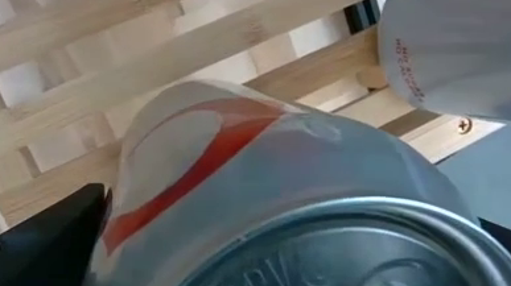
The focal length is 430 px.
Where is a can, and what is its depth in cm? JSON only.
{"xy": [296, 203], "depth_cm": 6.2}
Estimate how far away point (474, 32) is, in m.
0.129
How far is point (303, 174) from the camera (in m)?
0.066
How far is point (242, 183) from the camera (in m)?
0.068
